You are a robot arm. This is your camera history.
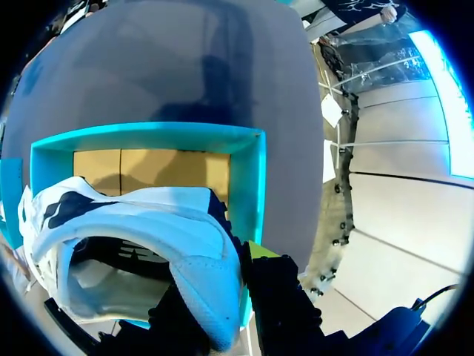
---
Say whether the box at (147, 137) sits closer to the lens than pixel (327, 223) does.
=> yes
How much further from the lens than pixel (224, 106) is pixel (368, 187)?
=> 764 millimetres, approximately.
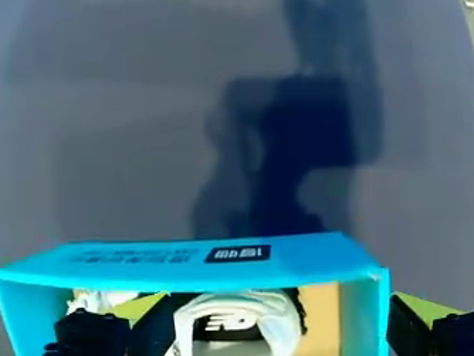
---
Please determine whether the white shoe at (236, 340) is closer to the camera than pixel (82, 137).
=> yes
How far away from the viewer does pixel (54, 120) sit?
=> Looks like 364 millimetres.
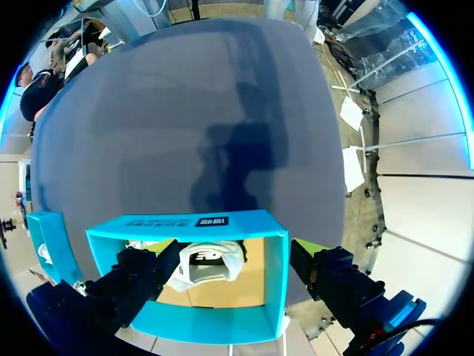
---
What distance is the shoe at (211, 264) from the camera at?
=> Looks like 289 millimetres.
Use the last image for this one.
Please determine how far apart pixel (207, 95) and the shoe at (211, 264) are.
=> 376 millimetres
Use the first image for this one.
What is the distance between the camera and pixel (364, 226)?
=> That's 1173 millimetres.
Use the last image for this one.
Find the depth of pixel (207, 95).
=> About 329 millimetres from the camera.
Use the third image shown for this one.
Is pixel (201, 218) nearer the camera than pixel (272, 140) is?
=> yes
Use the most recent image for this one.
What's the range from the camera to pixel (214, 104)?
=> The depth is 331 millimetres.
